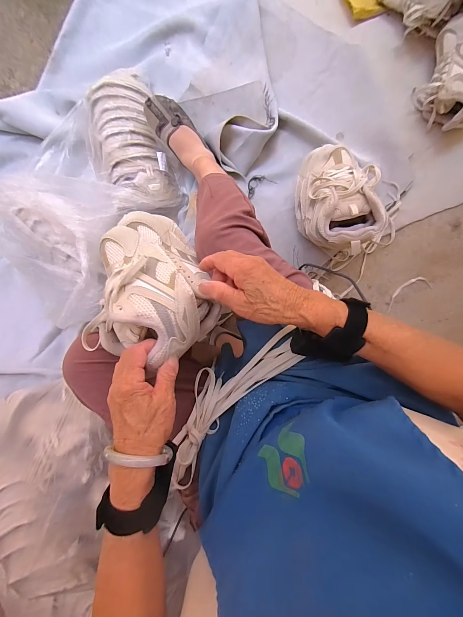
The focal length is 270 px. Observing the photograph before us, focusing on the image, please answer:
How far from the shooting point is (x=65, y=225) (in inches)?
22.92

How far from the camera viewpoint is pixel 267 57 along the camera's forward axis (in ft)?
2.317

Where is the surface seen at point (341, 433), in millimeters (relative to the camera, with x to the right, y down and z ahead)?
(98, 112, 238)

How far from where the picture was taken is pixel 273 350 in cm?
38.6

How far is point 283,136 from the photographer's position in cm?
70.9

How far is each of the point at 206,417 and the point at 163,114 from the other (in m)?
0.665

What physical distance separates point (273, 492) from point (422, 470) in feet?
0.466

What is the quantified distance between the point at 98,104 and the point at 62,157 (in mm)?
176

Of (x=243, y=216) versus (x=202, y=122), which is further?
(x=202, y=122)

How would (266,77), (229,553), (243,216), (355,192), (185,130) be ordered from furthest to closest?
1. (266,77)
2. (185,130)
3. (355,192)
4. (243,216)
5. (229,553)

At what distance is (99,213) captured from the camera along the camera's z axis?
2.007 ft

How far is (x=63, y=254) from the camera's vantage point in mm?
632

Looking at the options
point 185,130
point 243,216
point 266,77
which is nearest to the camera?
point 243,216

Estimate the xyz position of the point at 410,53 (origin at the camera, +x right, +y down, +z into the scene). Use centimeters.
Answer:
(45.6, -64.8, 67.7)

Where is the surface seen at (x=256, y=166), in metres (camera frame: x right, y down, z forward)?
(0.066, -0.382, 0.717)

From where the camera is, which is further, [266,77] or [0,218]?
[266,77]

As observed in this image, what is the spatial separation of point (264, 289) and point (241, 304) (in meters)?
0.029

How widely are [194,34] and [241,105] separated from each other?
24.4 cm

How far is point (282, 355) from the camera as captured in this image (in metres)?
0.379

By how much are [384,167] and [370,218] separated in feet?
0.977

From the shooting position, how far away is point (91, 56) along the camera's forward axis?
0.755m

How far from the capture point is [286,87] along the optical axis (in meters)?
0.705

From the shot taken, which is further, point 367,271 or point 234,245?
point 367,271
